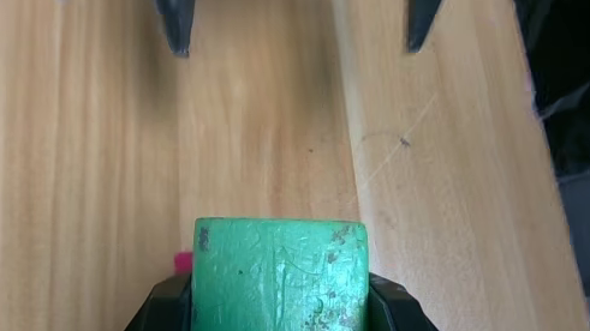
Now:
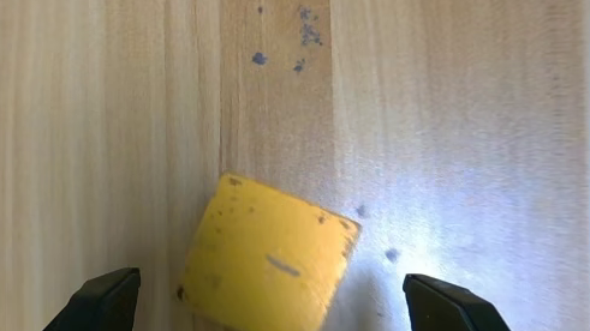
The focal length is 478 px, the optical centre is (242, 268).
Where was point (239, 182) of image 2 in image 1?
moved
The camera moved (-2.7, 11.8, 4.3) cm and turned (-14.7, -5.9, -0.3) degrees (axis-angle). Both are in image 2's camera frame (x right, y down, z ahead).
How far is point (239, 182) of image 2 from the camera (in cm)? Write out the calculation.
Match in image 1: it moved, so can't triangulate
Depth ~ 12.7 cm
